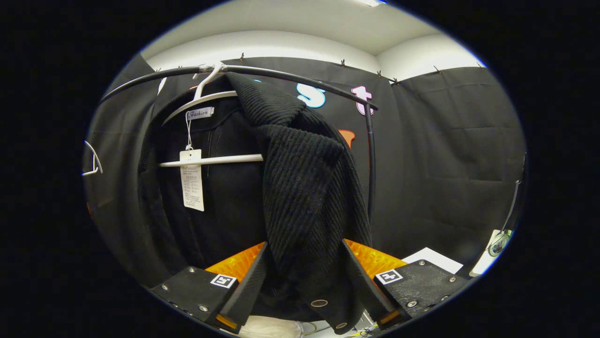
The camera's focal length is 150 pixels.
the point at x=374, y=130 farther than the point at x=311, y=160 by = 94 cm
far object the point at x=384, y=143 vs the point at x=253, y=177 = the point at x=384, y=143
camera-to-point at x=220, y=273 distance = 6 cm
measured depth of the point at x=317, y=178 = 10 cm
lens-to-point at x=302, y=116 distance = 13 cm
